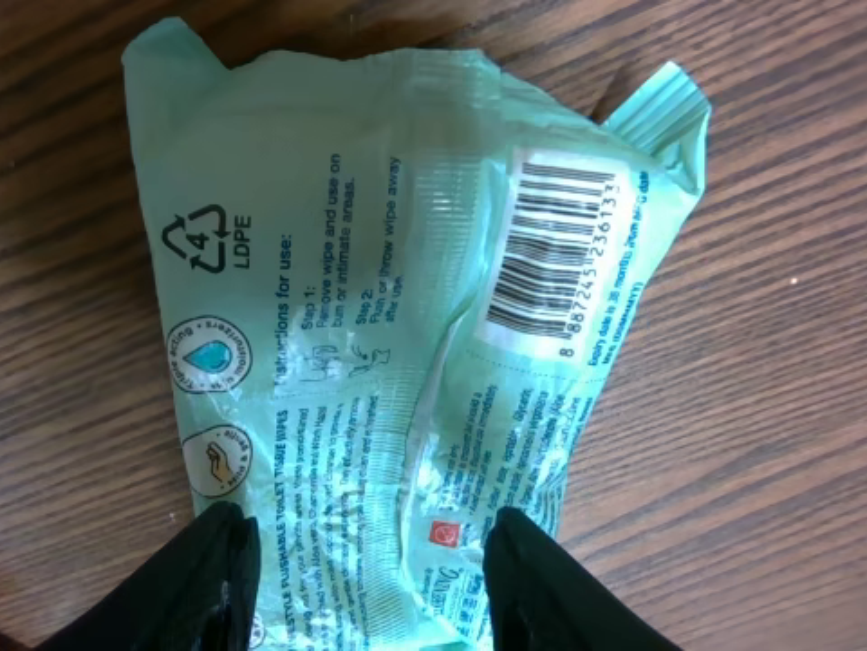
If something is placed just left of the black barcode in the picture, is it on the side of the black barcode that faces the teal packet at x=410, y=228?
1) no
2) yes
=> 2) yes
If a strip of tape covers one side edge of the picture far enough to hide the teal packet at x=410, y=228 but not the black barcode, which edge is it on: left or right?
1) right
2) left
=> 2) left
